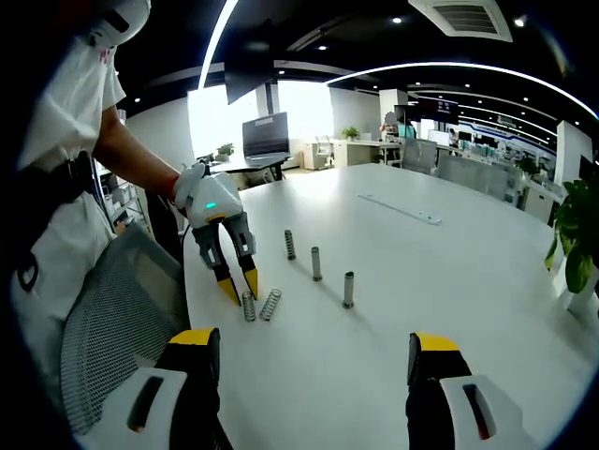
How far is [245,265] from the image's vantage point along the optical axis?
0.28m

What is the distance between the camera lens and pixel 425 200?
0.61 meters

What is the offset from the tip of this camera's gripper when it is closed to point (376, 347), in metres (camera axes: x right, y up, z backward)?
(0.077, -0.067, -0.079)

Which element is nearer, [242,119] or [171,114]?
[171,114]

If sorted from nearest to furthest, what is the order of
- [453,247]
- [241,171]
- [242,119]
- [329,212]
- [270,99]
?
1. [453,247]
2. [329,212]
3. [241,171]
4. [270,99]
5. [242,119]

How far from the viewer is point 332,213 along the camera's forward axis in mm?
549

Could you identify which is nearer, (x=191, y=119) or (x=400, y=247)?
(x=400, y=247)

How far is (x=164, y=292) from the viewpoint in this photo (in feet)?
0.96

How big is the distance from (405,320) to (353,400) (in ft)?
0.43

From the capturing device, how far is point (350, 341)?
8.57 inches

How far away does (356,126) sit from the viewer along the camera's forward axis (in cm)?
498.2

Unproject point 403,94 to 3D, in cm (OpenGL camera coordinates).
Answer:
(275.8, 423.7, -415.2)

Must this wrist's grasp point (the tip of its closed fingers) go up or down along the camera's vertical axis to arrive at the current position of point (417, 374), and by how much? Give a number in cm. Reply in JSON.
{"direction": "down", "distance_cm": 2.1}

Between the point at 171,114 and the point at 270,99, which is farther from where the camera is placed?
the point at 171,114

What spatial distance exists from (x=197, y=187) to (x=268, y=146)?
927mm

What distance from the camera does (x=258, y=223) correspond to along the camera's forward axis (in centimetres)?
53.1

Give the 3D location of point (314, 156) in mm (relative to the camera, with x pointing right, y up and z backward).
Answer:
(135, 1937, -4325)

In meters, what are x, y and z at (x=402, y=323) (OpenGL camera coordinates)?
(0.125, -0.112, -0.227)

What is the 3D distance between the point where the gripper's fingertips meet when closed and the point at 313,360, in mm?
108

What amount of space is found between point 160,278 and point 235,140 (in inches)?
164.61

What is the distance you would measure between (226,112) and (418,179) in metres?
4.06

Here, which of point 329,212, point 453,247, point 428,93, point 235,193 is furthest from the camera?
point 428,93

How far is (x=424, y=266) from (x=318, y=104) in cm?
526.7

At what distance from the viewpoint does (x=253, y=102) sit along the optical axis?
3.47 meters

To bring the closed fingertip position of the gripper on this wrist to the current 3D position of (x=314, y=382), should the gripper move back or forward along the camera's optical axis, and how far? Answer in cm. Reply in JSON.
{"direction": "forward", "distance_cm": 5.0}

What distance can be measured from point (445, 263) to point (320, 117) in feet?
16.99

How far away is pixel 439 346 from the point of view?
10.7 cm
